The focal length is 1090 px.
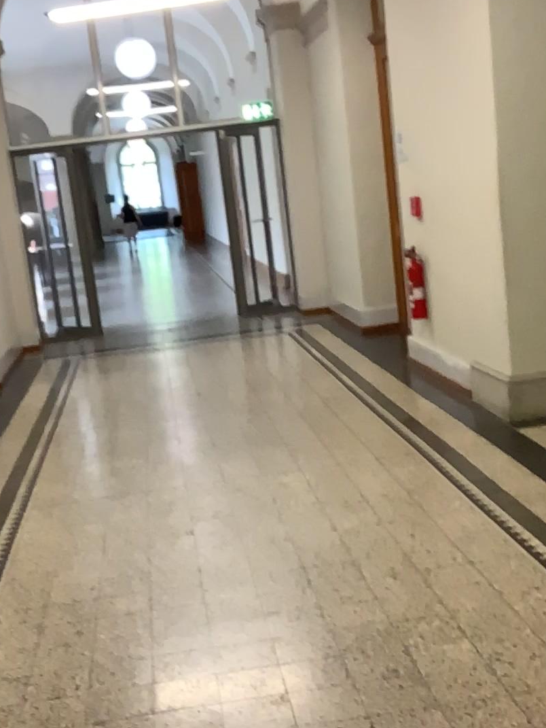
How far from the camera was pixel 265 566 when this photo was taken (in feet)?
13.9

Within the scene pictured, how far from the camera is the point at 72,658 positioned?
357cm

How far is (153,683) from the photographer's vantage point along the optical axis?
333cm

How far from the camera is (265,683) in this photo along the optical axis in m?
3.25

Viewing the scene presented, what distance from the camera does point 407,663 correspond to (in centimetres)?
330

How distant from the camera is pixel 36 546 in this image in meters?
4.76

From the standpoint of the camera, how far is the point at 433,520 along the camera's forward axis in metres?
4.53

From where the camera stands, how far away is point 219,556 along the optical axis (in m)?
4.39
